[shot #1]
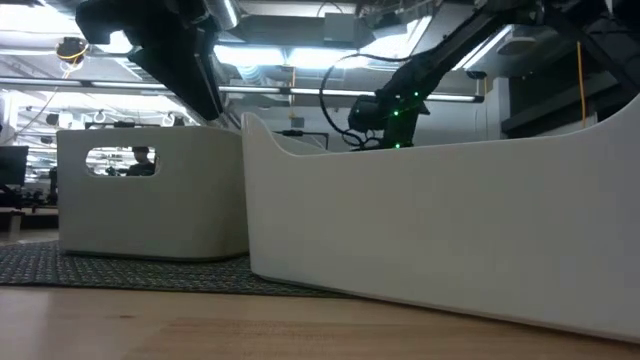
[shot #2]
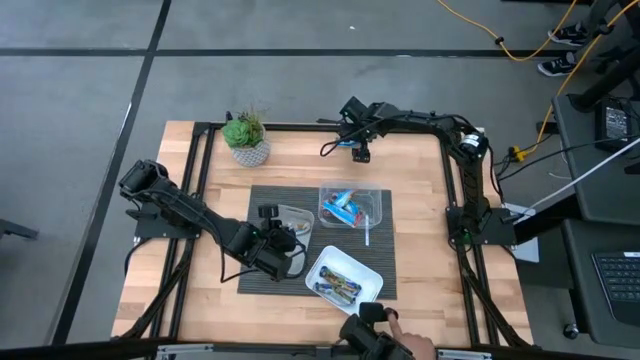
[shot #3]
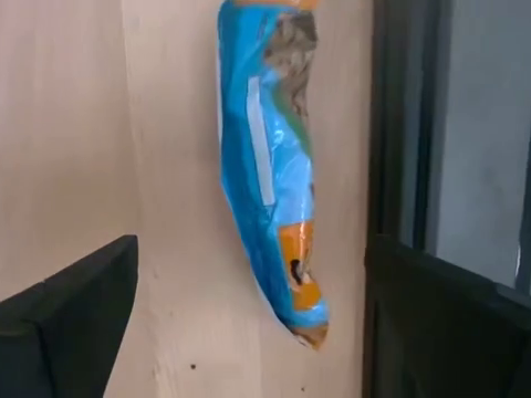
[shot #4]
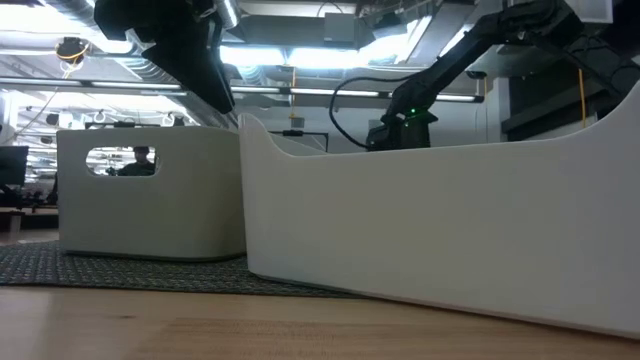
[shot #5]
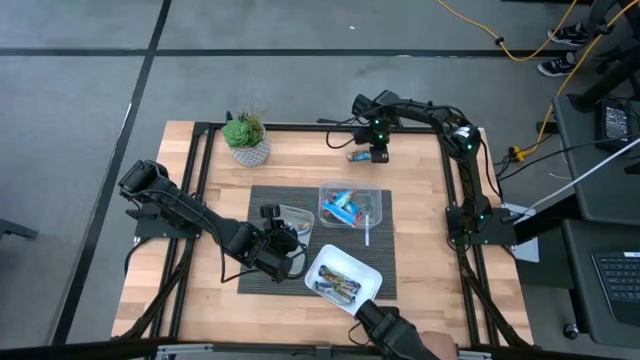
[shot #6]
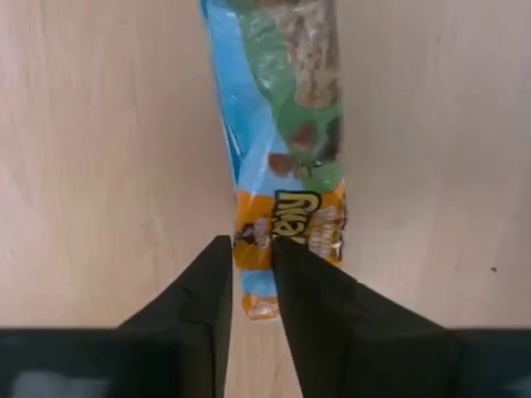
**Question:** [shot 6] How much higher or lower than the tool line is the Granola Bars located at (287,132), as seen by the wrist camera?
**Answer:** 0.039 meters up

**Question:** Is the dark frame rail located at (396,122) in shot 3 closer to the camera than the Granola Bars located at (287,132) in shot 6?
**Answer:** no

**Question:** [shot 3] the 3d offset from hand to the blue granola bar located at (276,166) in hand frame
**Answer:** 0.010 meters right, 0.024 meters up, 0.019 meters forward

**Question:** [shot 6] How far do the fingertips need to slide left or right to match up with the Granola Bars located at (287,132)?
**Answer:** 0.008 meters right

